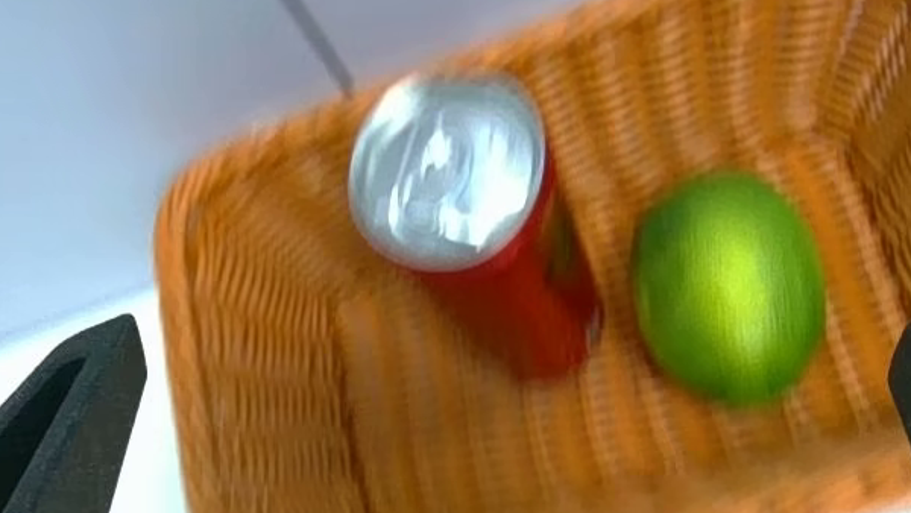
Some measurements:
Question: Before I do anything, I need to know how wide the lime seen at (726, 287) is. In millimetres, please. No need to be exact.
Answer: 63

